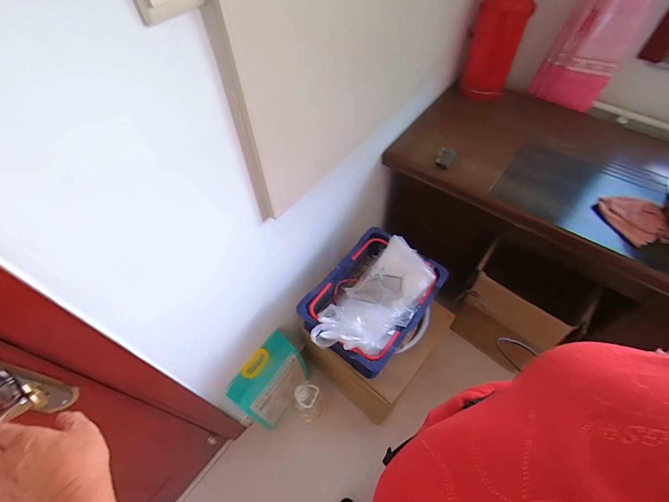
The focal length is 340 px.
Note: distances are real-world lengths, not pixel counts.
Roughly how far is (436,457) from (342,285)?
76.0 centimetres

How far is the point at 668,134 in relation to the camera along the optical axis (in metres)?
0.954

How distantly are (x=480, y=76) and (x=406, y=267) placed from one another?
806 mm

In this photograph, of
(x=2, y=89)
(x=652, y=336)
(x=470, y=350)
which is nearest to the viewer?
(x=2, y=89)

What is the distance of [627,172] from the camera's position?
91.7cm

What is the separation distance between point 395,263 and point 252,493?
0.969 m

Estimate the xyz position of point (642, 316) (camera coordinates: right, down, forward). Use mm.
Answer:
(831, 177, 909)

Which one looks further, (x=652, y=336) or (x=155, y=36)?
(x=652, y=336)

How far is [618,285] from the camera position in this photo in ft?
2.916

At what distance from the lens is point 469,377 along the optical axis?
1.395 metres

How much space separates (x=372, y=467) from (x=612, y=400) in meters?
1.205

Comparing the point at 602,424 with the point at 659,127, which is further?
the point at 659,127

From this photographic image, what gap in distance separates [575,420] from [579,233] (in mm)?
777

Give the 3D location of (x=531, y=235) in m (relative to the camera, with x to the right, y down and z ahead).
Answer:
(0.550, -0.044, 0.942)

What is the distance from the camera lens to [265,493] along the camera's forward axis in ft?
3.946

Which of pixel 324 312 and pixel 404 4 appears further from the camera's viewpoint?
pixel 404 4

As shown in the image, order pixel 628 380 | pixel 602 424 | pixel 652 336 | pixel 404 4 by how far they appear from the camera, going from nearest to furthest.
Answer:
pixel 602 424 < pixel 628 380 < pixel 652 336 < pixel 404 4

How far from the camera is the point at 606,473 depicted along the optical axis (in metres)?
0.188

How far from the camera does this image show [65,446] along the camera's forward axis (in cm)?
35.1

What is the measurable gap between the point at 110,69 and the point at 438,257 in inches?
44.77

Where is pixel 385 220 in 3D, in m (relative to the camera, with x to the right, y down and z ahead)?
(0.205, -0.121, 1.356)

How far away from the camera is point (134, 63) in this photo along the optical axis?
785 mm

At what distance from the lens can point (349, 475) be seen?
1206mm
